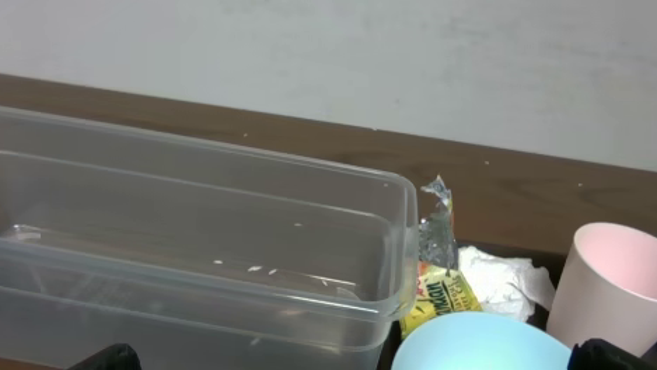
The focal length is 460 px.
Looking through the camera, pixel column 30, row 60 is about 25.0 in away.
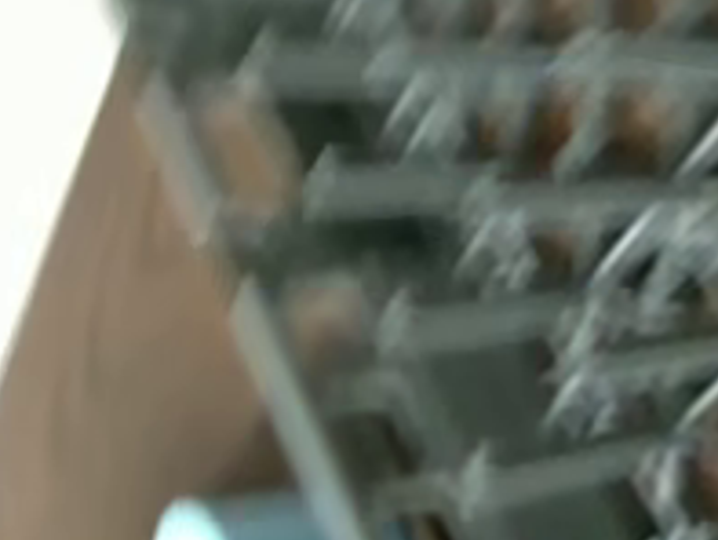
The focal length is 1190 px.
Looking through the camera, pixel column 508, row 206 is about 16.3 in away.
